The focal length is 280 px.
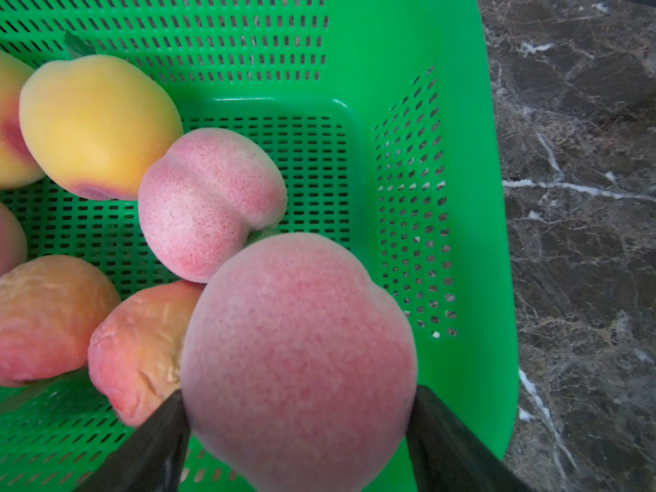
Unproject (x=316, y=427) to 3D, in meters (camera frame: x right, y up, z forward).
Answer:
(-0.003, -0.044, 0.071)

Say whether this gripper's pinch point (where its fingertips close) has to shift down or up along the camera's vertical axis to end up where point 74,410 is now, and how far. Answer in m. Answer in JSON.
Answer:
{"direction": "down", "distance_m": 0.041}

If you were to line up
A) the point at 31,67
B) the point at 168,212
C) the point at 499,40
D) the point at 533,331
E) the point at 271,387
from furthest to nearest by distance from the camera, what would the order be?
the point at 499,40 → the point at 533,331 → the point at 31,67 → the point at 168,212 → the point at 271,387

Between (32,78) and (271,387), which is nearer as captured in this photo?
(271,387)

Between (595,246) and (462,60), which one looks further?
(595,246)

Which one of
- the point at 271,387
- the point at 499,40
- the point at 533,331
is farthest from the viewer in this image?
the point at 499,40

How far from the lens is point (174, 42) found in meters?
0.172

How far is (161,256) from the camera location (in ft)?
0.448

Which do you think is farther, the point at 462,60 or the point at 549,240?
the point at 549,240

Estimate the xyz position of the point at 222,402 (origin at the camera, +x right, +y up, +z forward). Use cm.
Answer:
(-2.9, -3.9, 7.2)

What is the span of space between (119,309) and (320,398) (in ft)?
0.383

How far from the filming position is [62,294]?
0.445 feet

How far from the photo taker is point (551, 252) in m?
0.234

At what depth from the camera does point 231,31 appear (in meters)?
0.170

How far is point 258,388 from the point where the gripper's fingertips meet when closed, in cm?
2.9

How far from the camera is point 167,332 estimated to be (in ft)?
0.414

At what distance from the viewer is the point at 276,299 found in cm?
7.8

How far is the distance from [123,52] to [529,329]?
0.345 m

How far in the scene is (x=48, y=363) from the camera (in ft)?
0.421

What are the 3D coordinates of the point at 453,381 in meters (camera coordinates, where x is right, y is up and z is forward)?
(0.055, -0.056, 0.129)

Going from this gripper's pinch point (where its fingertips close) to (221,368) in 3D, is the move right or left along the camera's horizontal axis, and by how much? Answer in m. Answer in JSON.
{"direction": "left", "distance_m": 0.021}

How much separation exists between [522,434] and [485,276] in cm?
16.5

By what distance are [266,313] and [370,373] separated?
33 mm

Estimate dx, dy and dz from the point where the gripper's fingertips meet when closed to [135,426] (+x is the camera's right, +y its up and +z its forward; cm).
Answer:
(-8.4, -3.2, 3.0)

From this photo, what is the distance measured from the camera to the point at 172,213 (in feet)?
0.412

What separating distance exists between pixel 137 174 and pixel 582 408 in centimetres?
33.9

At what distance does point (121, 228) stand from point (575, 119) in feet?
1.228
